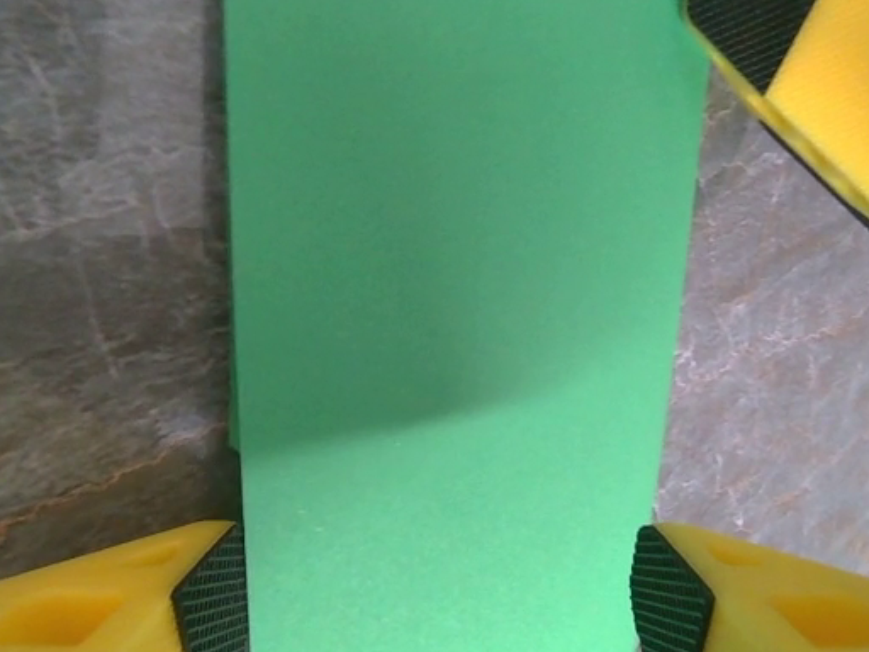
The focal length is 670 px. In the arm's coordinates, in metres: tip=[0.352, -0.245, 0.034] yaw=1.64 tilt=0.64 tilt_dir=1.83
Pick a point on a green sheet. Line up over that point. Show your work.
Green sheet: at (465, 73)
Where the gripper would land: (368, 484)
Offset right in the picture ≈ 0.020 m
Offset up in the picture ≈ 0.064 m
Picture right, in the arm's axes = (cos(yaw), sin(yaw)) = (cos(1.64), sin(1.64)) = (-0.069, 0.998)
Picture up, in the arm's axes = (-sin(yaw), cos(yaw)) = (-0.998, -0.069)
Move = offset right * picture right + offset up * picture up = 0.020 * (-0.069, 0.998) + 0.064 * (-0.998, -0.069) = (-0.065, 0.016) m
Goal = tip + move = (0.352, -0.245) + (-0.065, 0.016) = (0.287, -0.229) m
Length of the move = sqrt((-0.065)^2 + 0.016^2) = 0.067 m
Lined up before the move (within 0.02 m)? 0.067 >= 0.02, so no
